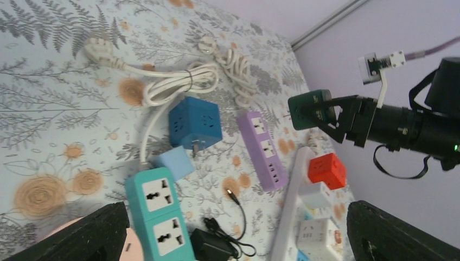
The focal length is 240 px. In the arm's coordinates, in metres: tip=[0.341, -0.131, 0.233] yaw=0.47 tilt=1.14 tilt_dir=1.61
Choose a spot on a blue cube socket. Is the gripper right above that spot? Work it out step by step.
Blue cube socket: at (195, 128)
Spot straight below the gripper: (88, 247)
Gap right in the image ≈ 0.080 m
Gap up in the image ≈ 0.148 m
Image right, in the arm's axes = (cos(yaw), sin(yaw)) = (cos(0.47), sin(0.47)) = (0.892, 0.453)
Image up, in the arm's axes = (-sin(yaw), cos(yaw)) = (-0.453, 0.892)
Move = gap right × image right + gap up × image up = 0.080 × (0.892, 0.453) + 0.148 × (-0.453, 0.892) = (0.004, 0.168) m
Goal = tip + move = (0.341, -0.131) + (0.004, 0.168) = (0.345, 0.037) m
Length of the move = √(0.004² + 0.168²) = 0.168 m
Lined up (within 0.02 m)? 0.168 ≥ 0.02, so no
